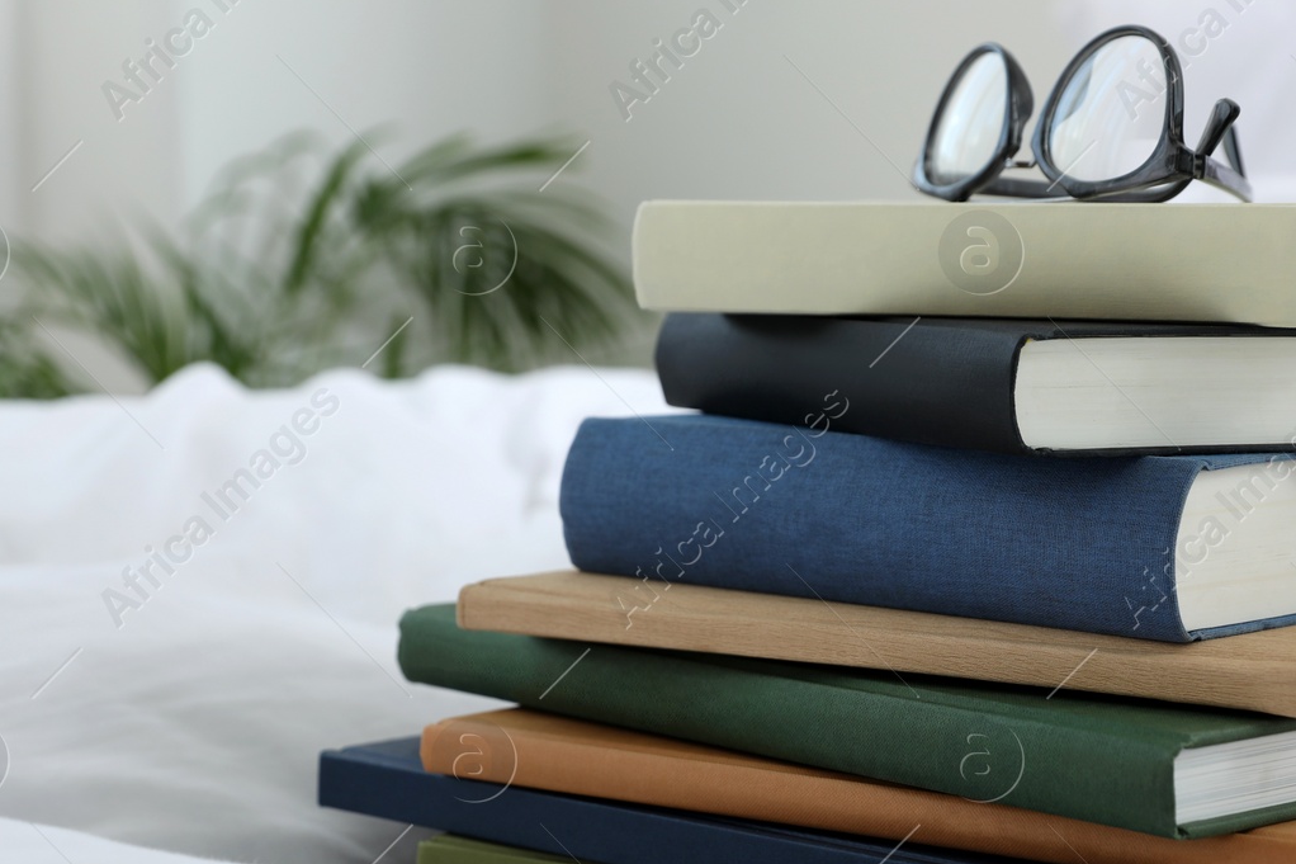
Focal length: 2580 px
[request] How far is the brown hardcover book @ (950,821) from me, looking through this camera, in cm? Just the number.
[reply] 48.7
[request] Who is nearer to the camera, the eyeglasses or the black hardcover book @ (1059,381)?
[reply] black hardcover book
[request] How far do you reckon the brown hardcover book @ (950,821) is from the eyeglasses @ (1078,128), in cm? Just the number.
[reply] 17.5
